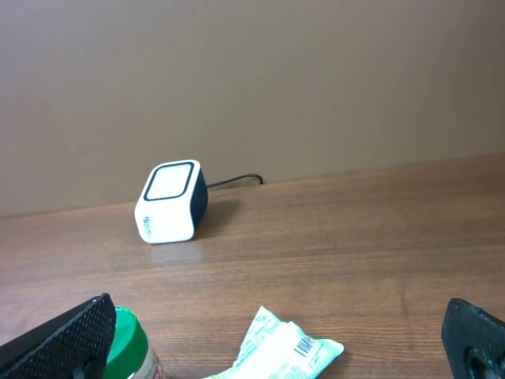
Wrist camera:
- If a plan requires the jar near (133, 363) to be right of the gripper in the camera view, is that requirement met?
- No
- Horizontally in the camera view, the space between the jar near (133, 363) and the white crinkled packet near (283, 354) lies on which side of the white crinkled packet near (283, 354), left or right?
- Left
